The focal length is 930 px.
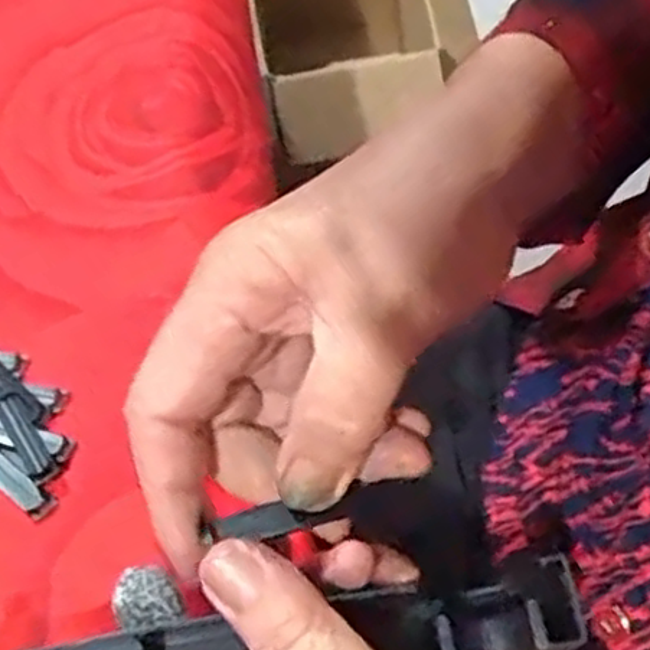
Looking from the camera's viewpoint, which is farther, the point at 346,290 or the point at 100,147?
the point at 100,147

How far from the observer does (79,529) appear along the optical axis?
33.9 centimetres

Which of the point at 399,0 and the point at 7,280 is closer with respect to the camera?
the point at 7,280

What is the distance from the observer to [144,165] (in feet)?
1.43

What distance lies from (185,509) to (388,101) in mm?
786

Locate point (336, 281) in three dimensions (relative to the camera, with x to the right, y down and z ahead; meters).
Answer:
(0.003, -0.010, 0.233)

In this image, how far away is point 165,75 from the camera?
47.1 cm

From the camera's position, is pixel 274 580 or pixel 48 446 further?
pixel 48 446

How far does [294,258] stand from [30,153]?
9.85 inches

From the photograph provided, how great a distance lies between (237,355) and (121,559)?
125 millimetres

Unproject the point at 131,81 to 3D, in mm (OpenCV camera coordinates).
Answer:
(-93, -116, 465)

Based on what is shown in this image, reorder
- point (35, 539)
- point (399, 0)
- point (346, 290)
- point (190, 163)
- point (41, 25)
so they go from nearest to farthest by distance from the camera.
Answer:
1. point (346, 290)
2. point (35, 539)
3. point (190, 163)
4. point (41, 25)
5. point (399, 0)

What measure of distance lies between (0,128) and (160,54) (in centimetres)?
8.7

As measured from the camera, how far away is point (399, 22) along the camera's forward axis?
130.0 cm

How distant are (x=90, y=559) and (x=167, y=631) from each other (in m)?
0.07

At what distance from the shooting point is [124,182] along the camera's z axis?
43.3cm

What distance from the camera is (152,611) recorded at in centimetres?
27.4

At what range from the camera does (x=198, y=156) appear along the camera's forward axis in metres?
0.44

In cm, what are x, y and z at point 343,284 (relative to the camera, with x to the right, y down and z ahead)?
(0.5, -1.0, 23.2)

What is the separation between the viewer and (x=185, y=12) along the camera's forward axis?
1.617ft

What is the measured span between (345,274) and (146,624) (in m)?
0.12

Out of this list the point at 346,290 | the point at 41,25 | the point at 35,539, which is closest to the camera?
the point at 346,290

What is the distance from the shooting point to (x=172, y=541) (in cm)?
24.5
